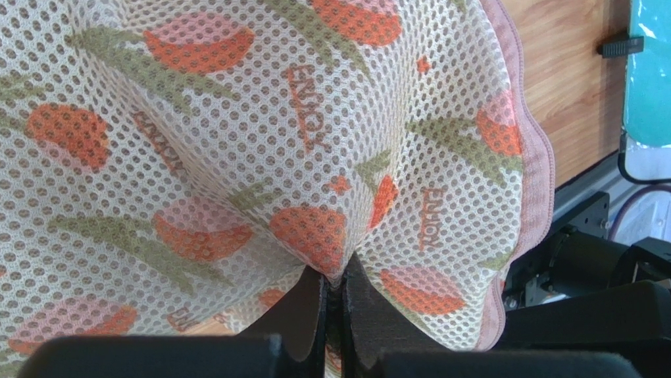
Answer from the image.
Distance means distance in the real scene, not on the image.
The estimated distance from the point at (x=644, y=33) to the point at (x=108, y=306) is 44.6 cm.
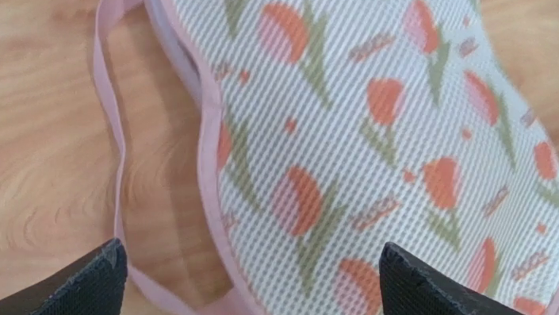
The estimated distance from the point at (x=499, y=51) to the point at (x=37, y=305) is 31.7 cm.
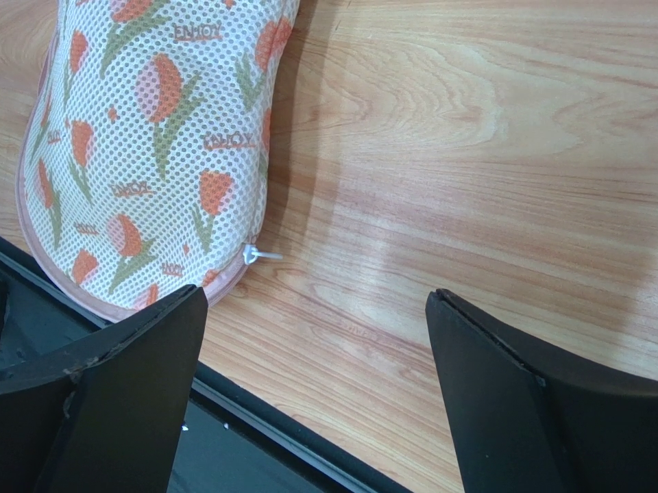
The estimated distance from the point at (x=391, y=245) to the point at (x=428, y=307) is 6.2 cm.
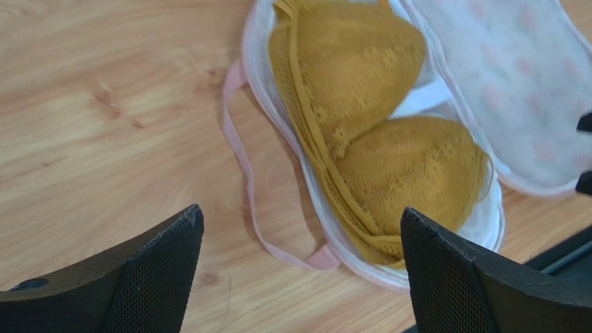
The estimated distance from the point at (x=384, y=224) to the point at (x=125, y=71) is 25.4 cm.
